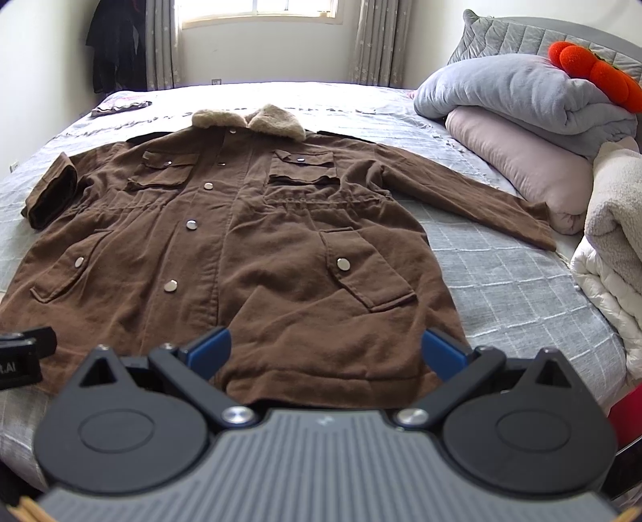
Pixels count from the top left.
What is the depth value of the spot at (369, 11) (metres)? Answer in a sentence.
In camera coordinates, the spot at (369, 11) has a depth of 1.768 m.
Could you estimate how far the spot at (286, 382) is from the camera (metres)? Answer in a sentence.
Relative to the camera, the spot at (286, 382) sits at a depth of 0.192 m.
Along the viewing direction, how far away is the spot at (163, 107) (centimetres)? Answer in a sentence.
The z-distance from the camera to the spot at (163, 107) is 97.9 cm.
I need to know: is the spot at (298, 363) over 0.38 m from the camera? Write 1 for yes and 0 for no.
0
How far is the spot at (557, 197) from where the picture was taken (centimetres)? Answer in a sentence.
Relative to the camera, the spot at (557, 197) sits at a depth of 47.6 cm.
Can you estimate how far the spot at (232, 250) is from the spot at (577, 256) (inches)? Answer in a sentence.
Measured in 3D, the distance from the spot at (577, 256) to the spot at (232, 250) is 21.5 in.
